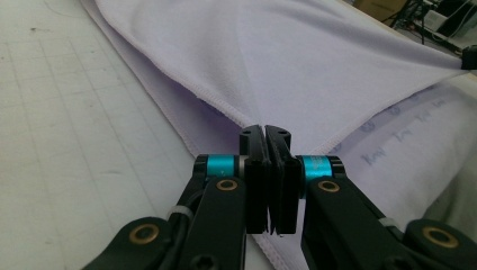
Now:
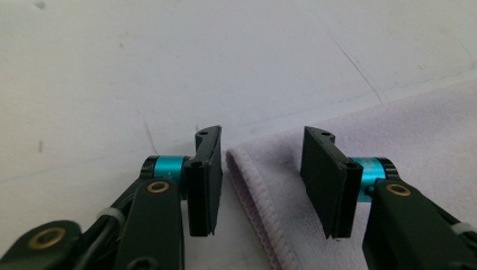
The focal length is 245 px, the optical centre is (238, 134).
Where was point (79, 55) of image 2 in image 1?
out of view
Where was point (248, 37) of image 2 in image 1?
out of view
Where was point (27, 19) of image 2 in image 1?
out of view
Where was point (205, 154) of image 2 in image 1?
on the gripper
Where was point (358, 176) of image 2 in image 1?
on the gripper
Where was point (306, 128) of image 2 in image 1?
on the gripper
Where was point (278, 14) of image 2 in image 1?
out of view
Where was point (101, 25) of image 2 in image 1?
out of view
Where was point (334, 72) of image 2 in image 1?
out of view
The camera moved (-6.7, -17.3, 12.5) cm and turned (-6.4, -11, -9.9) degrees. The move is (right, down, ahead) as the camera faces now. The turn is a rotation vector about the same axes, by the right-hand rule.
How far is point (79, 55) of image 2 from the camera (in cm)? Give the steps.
In image 1: out of view, so can't triangulate
Estimated depth ≈ 13.2 cm
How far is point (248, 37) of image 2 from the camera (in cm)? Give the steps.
In image 1: out of view, so can't triangulate
Estimated depth ≈ 16.8 cm
